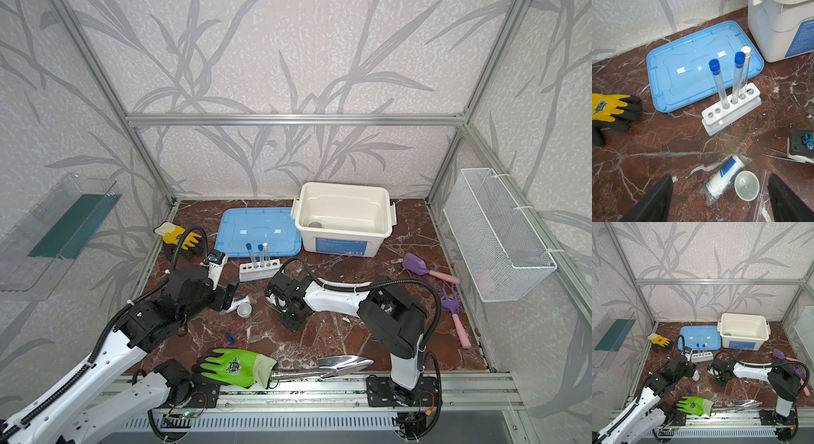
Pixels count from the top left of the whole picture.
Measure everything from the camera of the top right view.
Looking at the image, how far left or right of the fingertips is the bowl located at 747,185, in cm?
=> right 5.2 centimeters
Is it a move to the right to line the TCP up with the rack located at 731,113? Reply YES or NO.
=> YES
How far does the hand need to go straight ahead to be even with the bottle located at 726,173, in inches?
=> 4.2 inches
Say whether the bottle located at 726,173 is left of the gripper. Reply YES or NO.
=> NO
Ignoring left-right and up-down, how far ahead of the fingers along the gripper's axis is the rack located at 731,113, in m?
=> 0.191 meters
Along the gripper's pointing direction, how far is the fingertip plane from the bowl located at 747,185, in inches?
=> 3.5 inches
